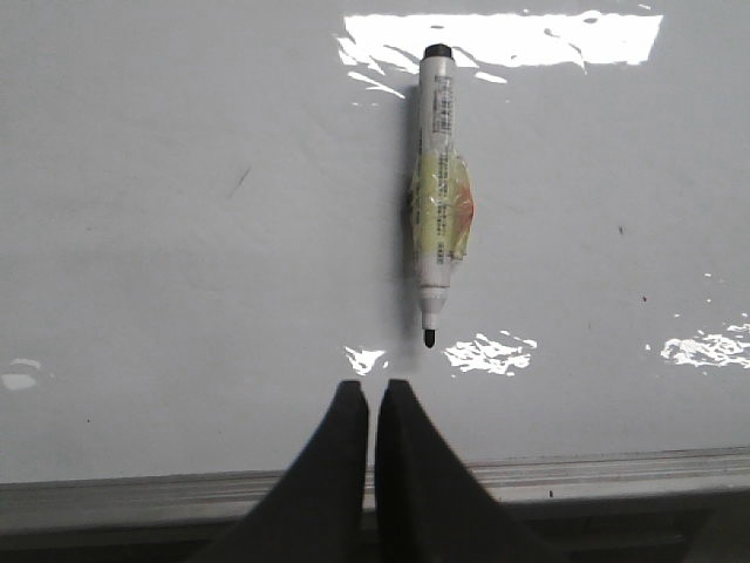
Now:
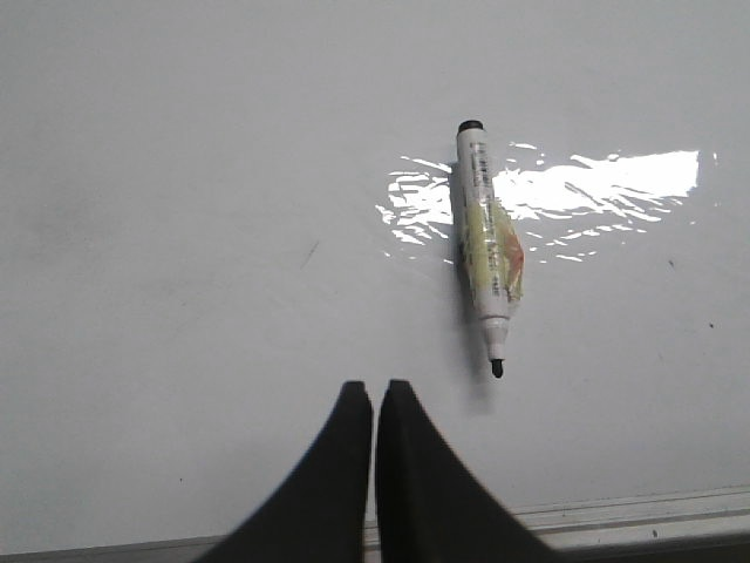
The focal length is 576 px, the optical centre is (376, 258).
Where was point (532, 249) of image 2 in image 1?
[484, 200]
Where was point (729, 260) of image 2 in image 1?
[676, 232]
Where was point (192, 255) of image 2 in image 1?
[97, 168]
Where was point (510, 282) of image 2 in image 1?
[455, 243]
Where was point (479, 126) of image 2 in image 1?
[448, 53]
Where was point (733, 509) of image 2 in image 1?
[625, 475]
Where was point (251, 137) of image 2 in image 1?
[172, 21]
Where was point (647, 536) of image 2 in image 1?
[543, 496]
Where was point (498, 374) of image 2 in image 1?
[430, 344]
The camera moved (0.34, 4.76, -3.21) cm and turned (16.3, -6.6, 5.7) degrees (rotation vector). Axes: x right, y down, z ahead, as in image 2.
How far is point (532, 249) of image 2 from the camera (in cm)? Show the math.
In image 1: (484, 200)
Lens distortion: small
With the camera's turn undone = (484, 200) rotated by (-16.3, 6.6, -5.7) degrees = (558, 351)
Parallax in y = 351 - 249 = 102 px
Pixels from centre = 351 - 258 = 93 px
Depth = (focal length * move down - pixels from centre * move ahead) / parallax = (576 * 4.76 - 93 * (-3.21)) / 102 = (2741.76 - (-298.53)) / 102 = 3040.29 / 102 = 29.8 cm
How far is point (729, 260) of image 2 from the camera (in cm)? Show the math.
In image 1: (676, 232)
Lens distortion: small
With the camera's turn undone = (676, 232) rotated by (-16.3, 6.6, -5.7) degrees = (778, 366)
Parallax in y = 366 - 260 = 106 px
Pixels from centre = 366 - 258 = 108 px
Depth = (focal length * move down - pixels from centre * move ahead) / parallax = (576 * 4.76 - 108 * (-3.21)) / 106 = (2741.76 - (-346.68)) / 106 = 3088.44 / 106 = 29.1 cm
